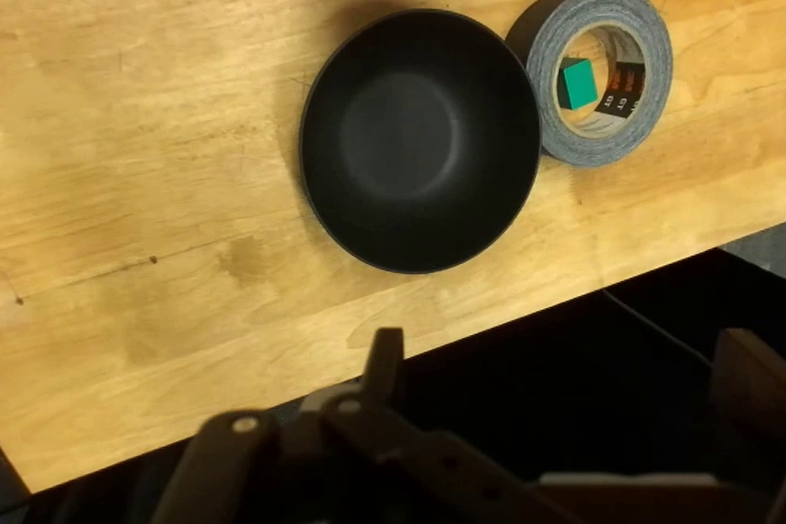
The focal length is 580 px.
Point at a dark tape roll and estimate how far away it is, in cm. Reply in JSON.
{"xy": [652, 71], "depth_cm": 44.2}
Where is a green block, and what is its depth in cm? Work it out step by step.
Pixel: (579, 84)
Opposite edges: (577, 60), (577, 110)
Apparent span = 110 - 60 = 50 px
Physical span ≈ 3.6 cm
Distance from the camera = focal length · physical span / apparent span = 580 · 3.6 / 50 = 41.8 cm
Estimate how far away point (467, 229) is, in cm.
43.7
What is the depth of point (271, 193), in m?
0.422
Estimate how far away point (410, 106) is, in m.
0.431
